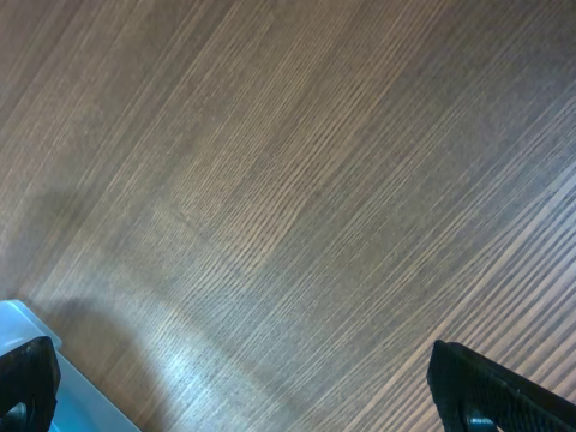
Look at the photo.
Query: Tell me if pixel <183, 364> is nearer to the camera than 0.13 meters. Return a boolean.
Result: false
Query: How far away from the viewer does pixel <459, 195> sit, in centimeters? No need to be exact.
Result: 26
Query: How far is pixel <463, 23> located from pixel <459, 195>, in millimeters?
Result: 112
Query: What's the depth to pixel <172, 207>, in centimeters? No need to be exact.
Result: 31
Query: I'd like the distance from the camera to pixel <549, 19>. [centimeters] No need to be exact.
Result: 25
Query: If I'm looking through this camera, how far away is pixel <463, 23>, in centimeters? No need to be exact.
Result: 26
